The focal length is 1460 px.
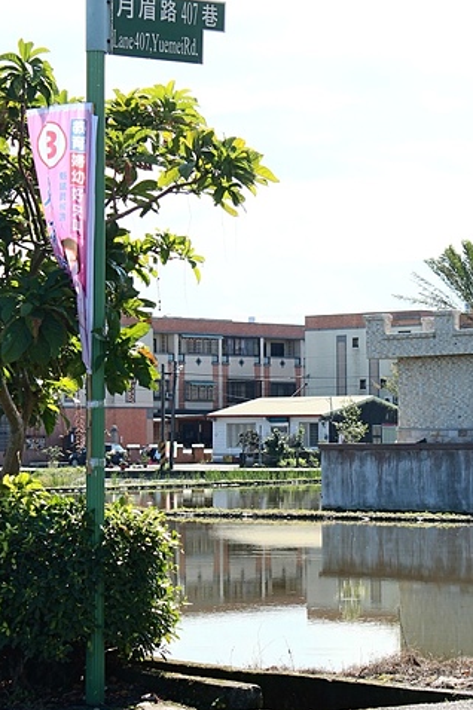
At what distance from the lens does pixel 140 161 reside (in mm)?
12600

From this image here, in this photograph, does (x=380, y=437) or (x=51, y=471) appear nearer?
(x=51, y=471)

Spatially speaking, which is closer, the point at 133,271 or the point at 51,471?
the point at 133,271

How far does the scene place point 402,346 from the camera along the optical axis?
146 feet

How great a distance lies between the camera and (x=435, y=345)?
43.9 meters

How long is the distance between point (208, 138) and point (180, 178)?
0.43 m

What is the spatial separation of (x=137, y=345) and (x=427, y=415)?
3327 centimetres

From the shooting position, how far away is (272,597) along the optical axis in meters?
21.4

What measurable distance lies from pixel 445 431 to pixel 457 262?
601cm

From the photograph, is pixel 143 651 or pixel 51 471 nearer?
pixel 143 651

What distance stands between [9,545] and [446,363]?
3470 centimetres

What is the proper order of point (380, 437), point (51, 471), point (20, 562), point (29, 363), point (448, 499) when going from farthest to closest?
point (380, 437), point (51, 471), point (448, 499), point (29, 363), point (20, 562)

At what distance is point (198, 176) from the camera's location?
1267 centimetres

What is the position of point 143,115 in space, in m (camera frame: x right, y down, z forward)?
(-0.83, -2.14, 12.96)

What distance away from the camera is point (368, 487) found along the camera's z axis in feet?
133

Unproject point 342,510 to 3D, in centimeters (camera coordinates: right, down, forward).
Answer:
(299, 437, 4102)

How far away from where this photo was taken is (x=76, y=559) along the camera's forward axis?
10614mm

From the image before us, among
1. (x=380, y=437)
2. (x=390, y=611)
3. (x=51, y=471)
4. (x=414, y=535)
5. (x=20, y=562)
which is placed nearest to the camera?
(x=20, y=562)

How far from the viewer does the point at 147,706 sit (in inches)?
414

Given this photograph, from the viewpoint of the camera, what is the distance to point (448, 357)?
44370 millimetres

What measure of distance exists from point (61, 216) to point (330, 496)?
103 ft

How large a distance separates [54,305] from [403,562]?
16.4m

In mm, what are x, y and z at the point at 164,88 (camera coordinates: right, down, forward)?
(-639, -2365, 12874)
